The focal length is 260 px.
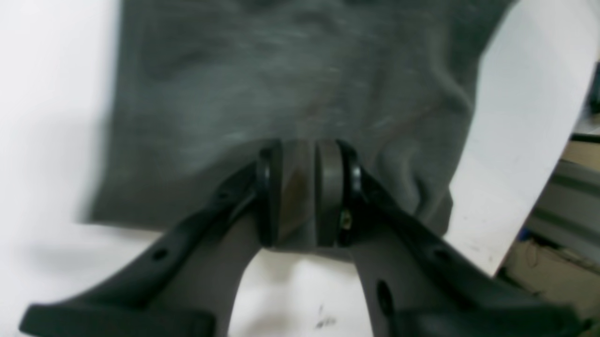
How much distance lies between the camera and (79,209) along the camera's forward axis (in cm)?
13.5

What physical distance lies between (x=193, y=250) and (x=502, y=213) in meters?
0.191

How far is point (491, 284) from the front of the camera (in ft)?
0.177

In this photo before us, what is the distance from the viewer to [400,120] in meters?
0.138

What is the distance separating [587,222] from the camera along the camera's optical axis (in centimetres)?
17.3

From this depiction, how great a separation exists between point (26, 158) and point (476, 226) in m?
0.265

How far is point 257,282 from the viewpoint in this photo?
0.155 metres

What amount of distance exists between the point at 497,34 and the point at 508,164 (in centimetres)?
7.9

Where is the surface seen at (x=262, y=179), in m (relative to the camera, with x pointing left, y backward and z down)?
(0.015, -0.088, 0.003)

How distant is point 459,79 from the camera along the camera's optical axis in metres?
0.143

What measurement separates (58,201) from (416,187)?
0.195 meters

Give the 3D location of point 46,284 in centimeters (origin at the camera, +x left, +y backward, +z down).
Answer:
(14.9, -14.3, 6.5)

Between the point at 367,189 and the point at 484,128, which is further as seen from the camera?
the point at 484,128

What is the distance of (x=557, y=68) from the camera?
0.514 feet

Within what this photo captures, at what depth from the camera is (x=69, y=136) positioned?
127mm

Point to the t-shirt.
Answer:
(281,84)
